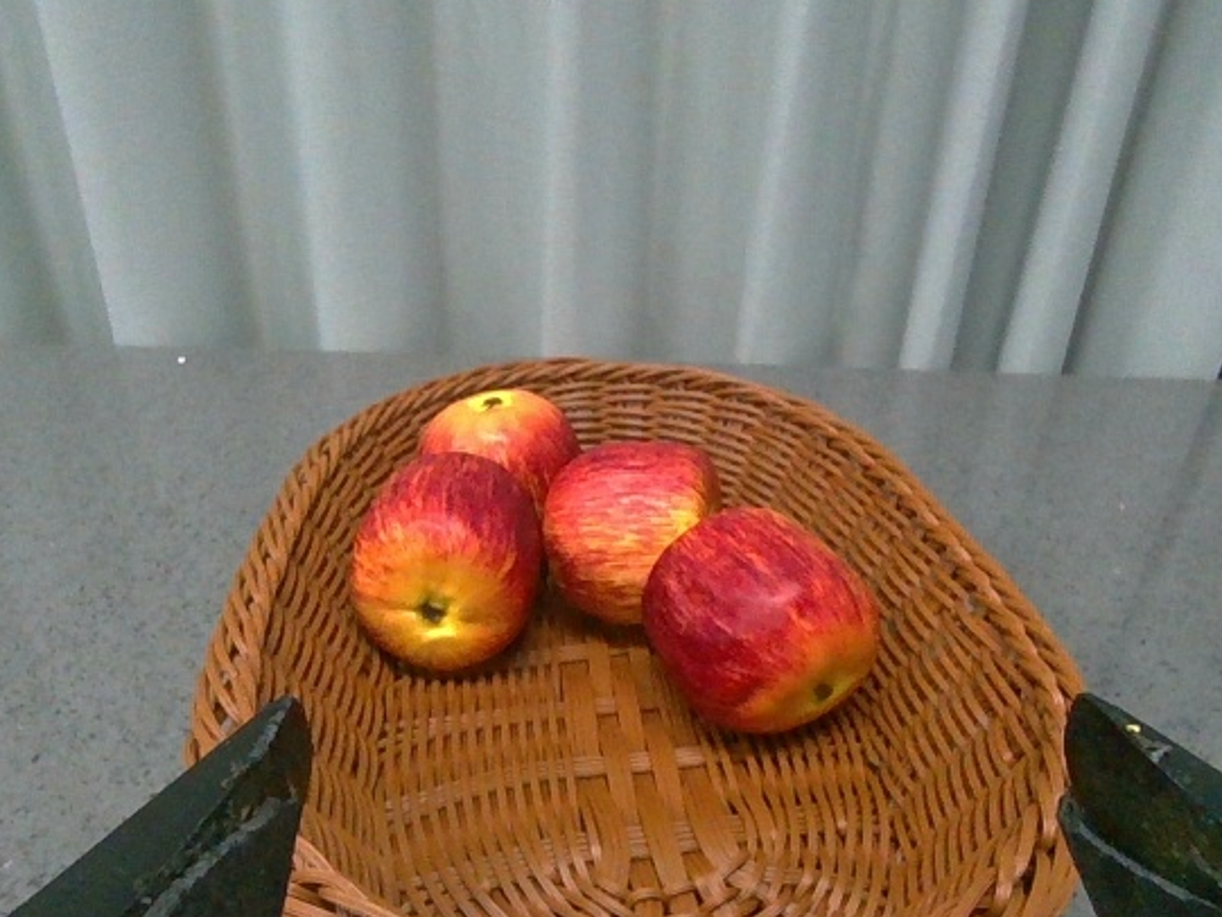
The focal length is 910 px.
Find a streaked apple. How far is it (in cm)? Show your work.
Location: (760, 619)
Endpoints: (675, 541), (838, 704)
Span in pixels = √((838 - 675)² + (704 - 541)²) = 231 px
Physical span ≈ 7.1 cm
Depth = focal length · physical span / span in pixels = 910 · 7.1 / 231 = 28.0 cm
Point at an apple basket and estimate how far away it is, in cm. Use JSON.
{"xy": [543, 859], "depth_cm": 25.1}
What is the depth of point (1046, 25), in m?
0.560
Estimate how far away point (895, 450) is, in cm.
53.2
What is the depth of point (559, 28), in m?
0.545
